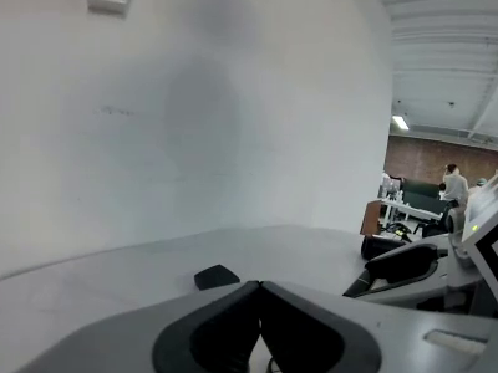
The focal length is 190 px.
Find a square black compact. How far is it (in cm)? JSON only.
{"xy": [217, 276], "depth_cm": 32.9}
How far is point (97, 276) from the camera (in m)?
0.28
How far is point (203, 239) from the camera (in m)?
0.50
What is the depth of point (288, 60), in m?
0.56
